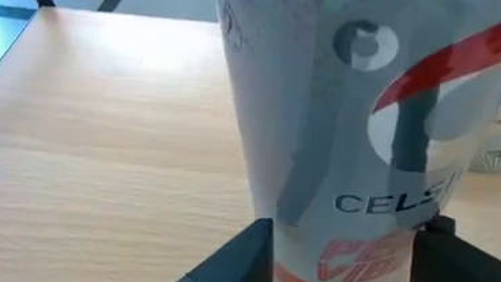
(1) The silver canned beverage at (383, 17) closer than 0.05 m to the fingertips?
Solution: No
